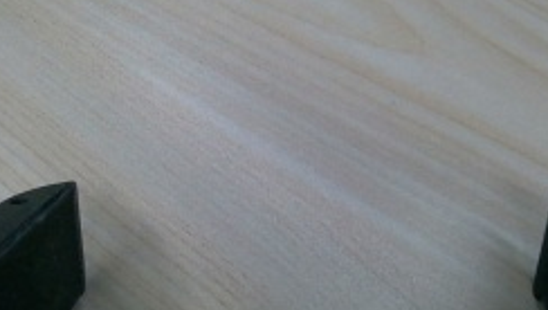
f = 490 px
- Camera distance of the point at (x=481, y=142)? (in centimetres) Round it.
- The point at (x=481, y=142) sits about 12 centimetres away.
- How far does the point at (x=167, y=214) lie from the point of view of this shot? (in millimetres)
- Around 106 millimetres.
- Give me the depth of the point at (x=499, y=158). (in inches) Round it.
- 4 inches or so.
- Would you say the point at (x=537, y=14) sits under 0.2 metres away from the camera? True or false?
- True
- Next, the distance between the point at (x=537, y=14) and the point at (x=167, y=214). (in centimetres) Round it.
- Approximately 11 centimetres.
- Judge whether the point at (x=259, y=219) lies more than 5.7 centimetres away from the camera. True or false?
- True
